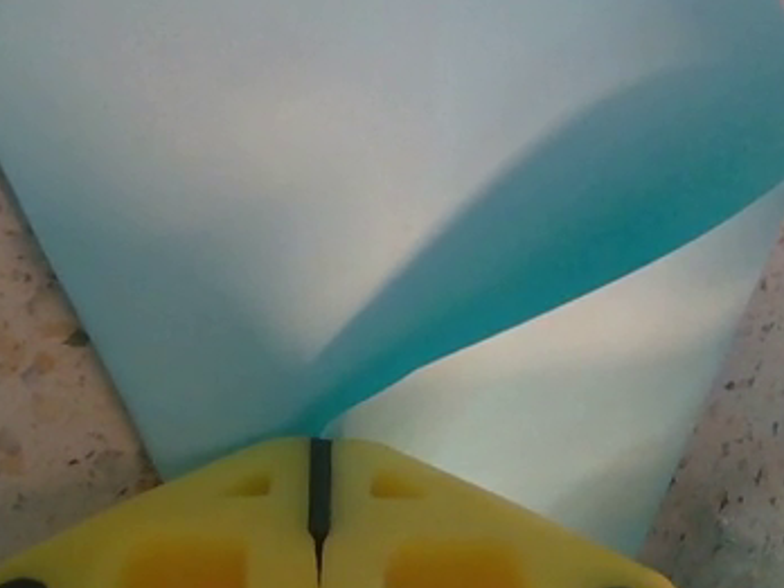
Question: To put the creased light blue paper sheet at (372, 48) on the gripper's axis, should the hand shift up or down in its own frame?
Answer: Up

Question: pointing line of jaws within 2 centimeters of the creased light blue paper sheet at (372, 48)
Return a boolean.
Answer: False

